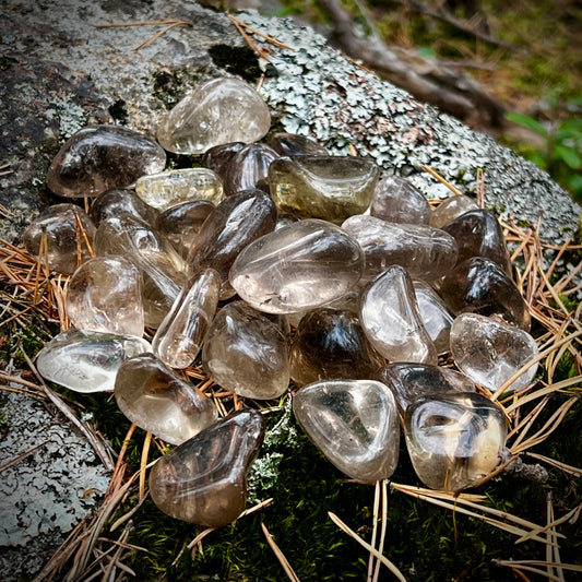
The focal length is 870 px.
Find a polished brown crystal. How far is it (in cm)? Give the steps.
Location: (210, 472)
Opposite edges: (169, 514), (261, 415)
Apparent size = √((261 - 169)² + (514 - 415)²) = 135 px
Actual size ≈ 2.4 cm
Depth = focal length × actual size / apparent size = 870 × 2.4 / 135 = 15.5 cm
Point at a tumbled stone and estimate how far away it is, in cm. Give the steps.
Location: (297, 268)
Opposite edges: (230, 283), (361, 252)
Apparent size = √((361 - 230)² + (283 - 252)²) = 135 px
Actual size ≈ 2.7 cm
Depth = focal length × actual size / apparent size = 870 × 2.7 / 135 = 17.4 cm
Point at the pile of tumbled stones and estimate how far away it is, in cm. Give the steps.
Location: (272, 287)
Opposite edges: (45, 213), (521, 388)
Apparent size = √((521 - 45)² + (388 - 213)²) = 507 px
Actual size ≈ 10.5 cm
Depth = focal length × actual size / apparent size = 870 × 10.5 / 507 = 18.0 cm
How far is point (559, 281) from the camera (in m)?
0.213
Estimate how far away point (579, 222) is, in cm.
23.1
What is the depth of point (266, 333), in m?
0.176
